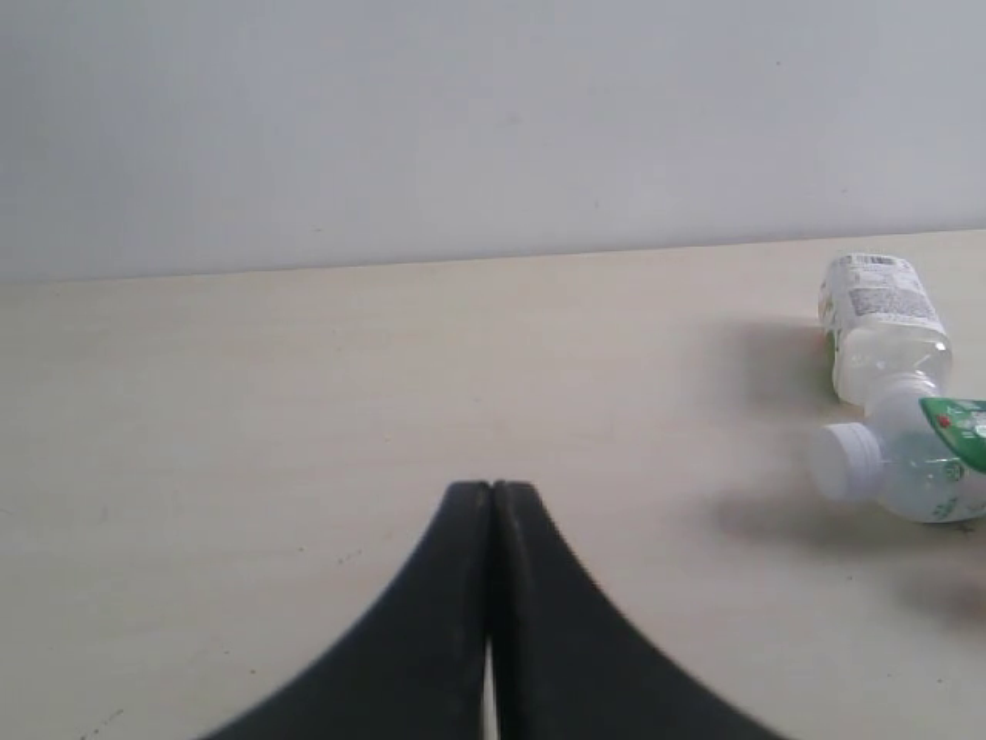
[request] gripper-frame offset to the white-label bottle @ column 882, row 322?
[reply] Right: 24.0 cm, down: 8.6 cm, forward: 34.3 cm.
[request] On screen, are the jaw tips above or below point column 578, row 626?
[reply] Above.
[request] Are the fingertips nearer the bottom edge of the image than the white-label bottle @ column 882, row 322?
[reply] Yes.
